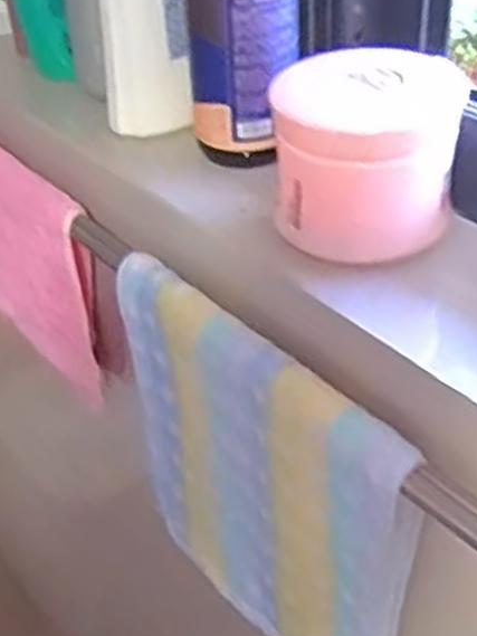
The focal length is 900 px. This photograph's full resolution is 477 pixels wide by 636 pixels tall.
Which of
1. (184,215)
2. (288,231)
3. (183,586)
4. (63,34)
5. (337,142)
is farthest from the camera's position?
(183,586)

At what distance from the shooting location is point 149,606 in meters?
1.434

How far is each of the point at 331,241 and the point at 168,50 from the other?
0.201 m

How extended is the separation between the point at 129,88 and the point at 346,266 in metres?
0.220

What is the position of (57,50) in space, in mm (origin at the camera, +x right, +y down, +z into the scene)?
(-143, -211, 716)

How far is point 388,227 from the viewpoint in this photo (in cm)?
48.4

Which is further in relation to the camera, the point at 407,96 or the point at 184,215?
the point at 184,215

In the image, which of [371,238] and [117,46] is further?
[117,46]

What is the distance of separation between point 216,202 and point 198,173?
0.026 m

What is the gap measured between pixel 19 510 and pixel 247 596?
3.683 feet

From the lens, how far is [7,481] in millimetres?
1697

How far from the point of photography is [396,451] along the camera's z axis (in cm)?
42.9

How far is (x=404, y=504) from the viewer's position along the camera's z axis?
19.11 inches

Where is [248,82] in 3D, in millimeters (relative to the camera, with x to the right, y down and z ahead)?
(6, -146, 564)

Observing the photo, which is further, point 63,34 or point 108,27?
point 63,34

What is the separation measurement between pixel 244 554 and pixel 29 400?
1207 millimetres

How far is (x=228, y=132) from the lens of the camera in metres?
0.586

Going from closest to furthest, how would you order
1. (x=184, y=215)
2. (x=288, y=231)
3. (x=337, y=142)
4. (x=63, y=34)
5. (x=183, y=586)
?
(x=337, y=142) → (x=288, y=231) → (x=184, y=215) → (x=63, y=34) → (x=183, y=586)

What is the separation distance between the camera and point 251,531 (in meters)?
0.573

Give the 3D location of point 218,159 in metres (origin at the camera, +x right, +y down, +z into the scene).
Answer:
(-0.014, -0.108, 0.619)

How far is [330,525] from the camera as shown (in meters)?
0.493

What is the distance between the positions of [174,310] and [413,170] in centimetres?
16.9

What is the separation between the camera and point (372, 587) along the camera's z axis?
50.1cm
